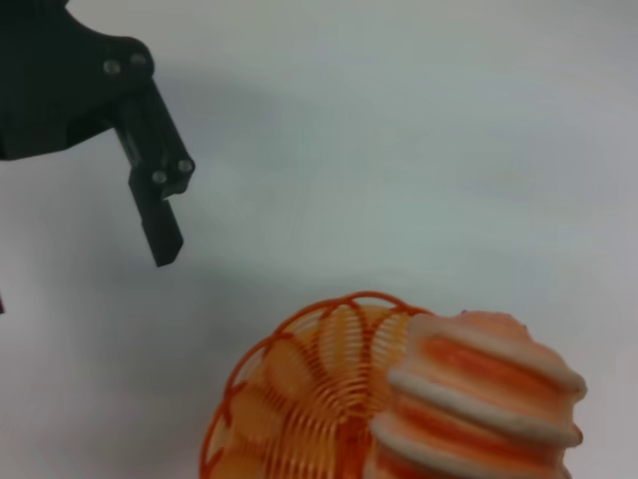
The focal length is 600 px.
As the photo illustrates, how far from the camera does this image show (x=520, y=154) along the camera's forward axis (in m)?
0.438

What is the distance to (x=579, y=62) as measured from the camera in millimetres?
507

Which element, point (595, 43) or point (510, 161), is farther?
point (595, 43)

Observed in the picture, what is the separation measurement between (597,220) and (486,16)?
0.681 ft

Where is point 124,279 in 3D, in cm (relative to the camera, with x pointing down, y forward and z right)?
(2.1, 33.2, -11.0)

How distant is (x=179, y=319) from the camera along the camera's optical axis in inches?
12.81

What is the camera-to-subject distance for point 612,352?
14.36 inches

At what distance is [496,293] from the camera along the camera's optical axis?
37.2 centimetres

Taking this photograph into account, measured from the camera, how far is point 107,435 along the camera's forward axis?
28.9 cm

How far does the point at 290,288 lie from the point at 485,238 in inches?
5.33

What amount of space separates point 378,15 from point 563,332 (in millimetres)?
286

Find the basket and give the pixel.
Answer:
[300,400]

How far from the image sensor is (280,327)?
326 mm

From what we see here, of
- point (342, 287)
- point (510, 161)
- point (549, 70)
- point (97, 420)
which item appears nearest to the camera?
point (97, 420)

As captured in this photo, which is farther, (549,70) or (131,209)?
(549,70)

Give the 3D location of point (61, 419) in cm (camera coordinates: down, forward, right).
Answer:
(8.5, 28.9, -12.5)

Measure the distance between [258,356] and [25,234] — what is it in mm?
146

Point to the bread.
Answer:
(483, 400)

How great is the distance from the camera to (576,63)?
0.505m
